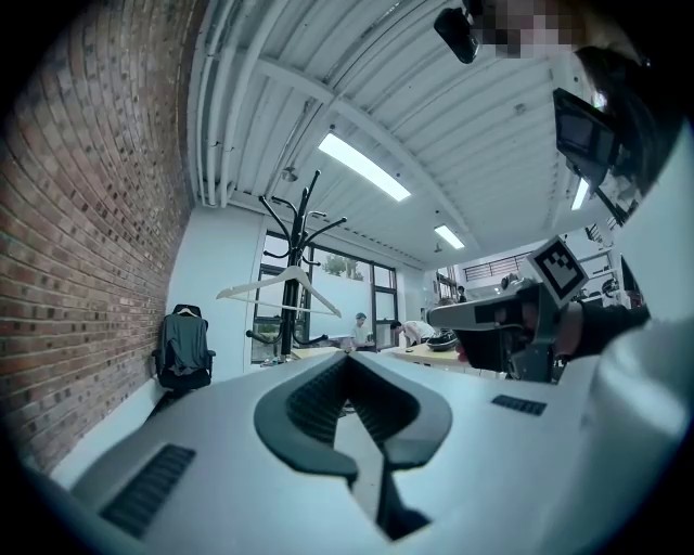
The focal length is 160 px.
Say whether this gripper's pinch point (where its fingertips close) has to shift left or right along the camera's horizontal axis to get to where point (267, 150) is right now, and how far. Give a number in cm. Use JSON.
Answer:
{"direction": "left", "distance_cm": 89.4}

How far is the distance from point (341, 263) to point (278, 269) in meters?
1.326

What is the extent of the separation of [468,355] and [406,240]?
373.2cm

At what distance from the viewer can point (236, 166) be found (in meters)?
1.606

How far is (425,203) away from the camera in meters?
2.331

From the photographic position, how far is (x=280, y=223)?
1.965ft

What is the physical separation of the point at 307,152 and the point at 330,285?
223.1cm

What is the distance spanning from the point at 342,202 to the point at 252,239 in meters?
1.469

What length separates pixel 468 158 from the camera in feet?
4.705

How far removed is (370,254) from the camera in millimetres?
3755

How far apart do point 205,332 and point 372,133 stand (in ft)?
8.783

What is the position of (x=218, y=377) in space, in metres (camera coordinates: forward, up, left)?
(1.547, -1.284, 1.596)

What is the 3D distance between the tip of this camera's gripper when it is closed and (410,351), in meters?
1.803

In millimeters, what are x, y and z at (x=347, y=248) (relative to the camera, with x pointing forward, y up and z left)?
(3394, 567, -36)

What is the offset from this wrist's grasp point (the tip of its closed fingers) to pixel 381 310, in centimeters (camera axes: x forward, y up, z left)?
(378.4, -80.0, -85.5)

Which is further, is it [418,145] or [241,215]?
[241,215]

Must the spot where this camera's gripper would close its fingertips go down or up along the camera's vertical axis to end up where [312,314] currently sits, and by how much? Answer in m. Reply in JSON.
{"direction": "down", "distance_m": 0.632}

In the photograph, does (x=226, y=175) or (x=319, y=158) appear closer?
(x=226, y=175)

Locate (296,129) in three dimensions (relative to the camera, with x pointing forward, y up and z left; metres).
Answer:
(1.286, 1.477, 0.495)

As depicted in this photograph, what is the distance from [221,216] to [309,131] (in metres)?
1.628

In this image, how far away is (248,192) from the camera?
209.8 centimetres

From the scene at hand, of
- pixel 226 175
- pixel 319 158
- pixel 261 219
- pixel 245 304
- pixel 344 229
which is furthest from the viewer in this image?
pixel 344 229

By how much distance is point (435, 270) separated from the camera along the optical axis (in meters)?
4.391

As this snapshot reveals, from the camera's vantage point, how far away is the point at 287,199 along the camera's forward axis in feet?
7.710

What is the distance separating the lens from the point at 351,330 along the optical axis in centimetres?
324.6

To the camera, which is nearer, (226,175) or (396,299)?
(226,175)

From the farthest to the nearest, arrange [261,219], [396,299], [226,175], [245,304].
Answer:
1. [396,299]
2. [261,219]
3. [245,304]
4. [226,175]
